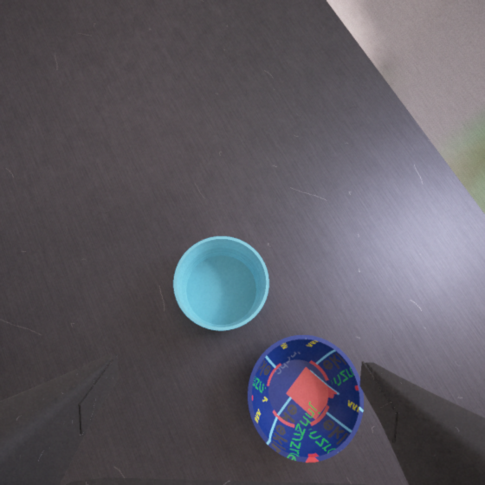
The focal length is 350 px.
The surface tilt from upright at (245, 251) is 6°.
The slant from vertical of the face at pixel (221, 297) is 90°.
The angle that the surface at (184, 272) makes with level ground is 82°.
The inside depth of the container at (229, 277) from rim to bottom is 3.7 cm.
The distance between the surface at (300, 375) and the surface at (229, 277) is 10.6 cm.
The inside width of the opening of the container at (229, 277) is 7.3 cm.
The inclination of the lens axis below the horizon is 72°.
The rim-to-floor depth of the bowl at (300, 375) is 2.8 cm.
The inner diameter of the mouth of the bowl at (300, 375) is 8.4 cm.
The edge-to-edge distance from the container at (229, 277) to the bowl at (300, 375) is 2.6 cm.
